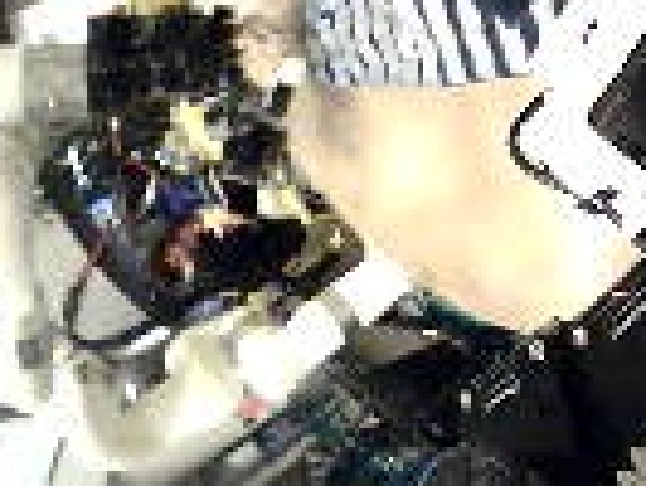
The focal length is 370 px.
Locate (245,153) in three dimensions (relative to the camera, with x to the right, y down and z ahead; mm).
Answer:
(-86, -92, 393)

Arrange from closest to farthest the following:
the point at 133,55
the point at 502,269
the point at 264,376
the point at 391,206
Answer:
the point at 133,55 → the point at 502,269 → the point at 391,206 → the point at 264,376

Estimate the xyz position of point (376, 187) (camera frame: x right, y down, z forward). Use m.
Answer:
(0.070, -0.073, 0.487)

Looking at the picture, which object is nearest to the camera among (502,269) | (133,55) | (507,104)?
(507,104)

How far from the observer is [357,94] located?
0.41 metres

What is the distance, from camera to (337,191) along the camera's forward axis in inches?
23.71

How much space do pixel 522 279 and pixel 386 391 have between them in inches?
13.54

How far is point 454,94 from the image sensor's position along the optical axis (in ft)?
0.94

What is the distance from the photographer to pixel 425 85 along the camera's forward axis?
1.004 ft

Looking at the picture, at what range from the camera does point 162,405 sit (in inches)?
22.43

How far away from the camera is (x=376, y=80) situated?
0.36 meters

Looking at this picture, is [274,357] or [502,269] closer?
[502,269]

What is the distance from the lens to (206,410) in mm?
560

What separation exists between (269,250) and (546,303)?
1.50 metres

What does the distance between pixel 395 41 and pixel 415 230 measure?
247mm

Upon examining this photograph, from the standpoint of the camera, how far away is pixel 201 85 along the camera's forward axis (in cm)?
33.1

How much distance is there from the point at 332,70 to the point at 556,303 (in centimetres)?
36.5

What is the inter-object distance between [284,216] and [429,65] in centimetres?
163.9

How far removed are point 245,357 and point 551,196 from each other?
51.6 cm

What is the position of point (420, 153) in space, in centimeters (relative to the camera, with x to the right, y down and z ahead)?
(10.1, -9.3, 37.0)

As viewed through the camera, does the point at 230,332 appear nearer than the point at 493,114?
No

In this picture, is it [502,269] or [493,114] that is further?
[502,269]

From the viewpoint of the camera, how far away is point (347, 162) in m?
0.52
